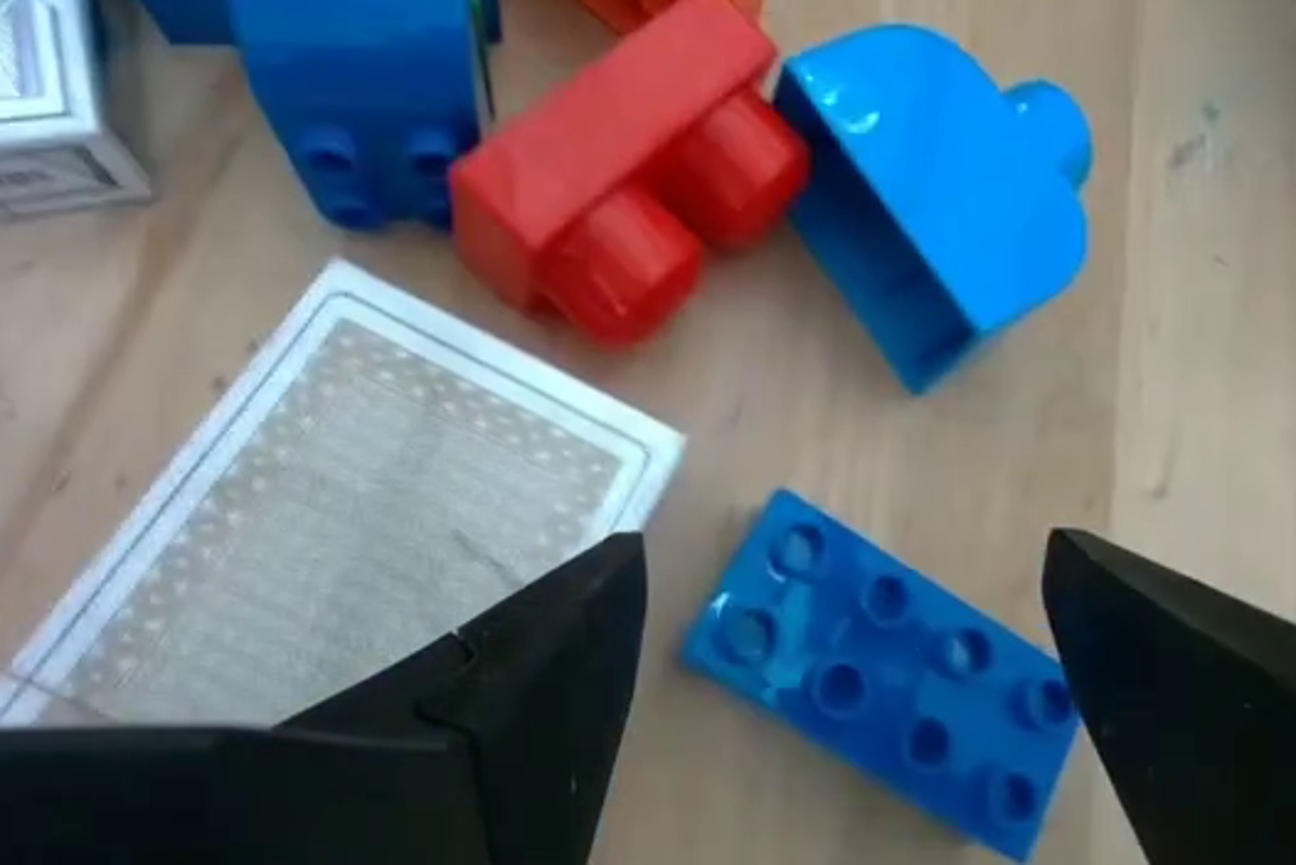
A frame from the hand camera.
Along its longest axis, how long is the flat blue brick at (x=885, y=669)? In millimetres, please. around 65 mm
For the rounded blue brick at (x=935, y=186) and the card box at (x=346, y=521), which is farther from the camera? the rounded blue brick
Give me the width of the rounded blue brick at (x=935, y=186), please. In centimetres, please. around 6.0 cm
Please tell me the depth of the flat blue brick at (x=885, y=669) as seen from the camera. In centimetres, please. around 13.2 cm
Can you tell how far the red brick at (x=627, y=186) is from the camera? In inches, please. around 5.4 in
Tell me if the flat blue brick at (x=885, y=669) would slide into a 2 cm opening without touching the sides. no
